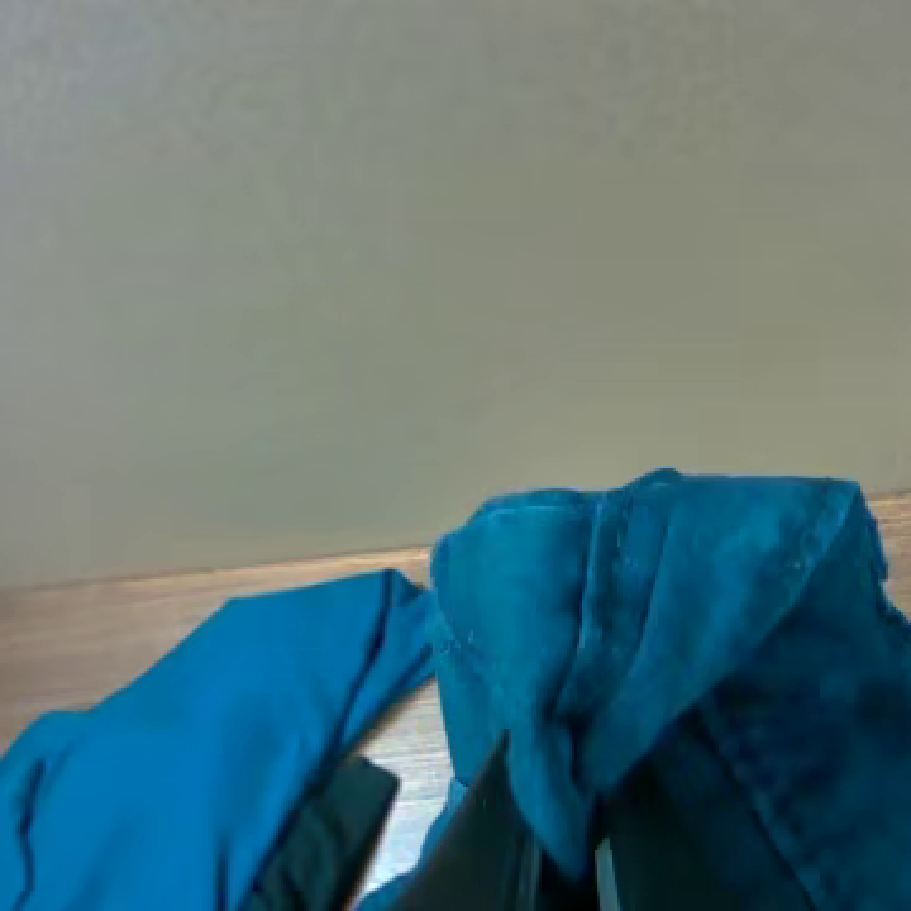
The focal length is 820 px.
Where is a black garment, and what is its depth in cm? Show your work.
Location: (315, 864)
Endpoints: (288, 825), (366, 867)
Size in the image = √((366 - 288)² + (867 - 825)²) = 89 px
True size ≈ 4.7 cm
Depth = focal length · true size / size in the image = 820 · 4.7 / 89 = 43.3 cm
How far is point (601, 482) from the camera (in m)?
0.521
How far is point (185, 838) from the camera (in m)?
0.429
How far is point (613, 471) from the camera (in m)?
0.512
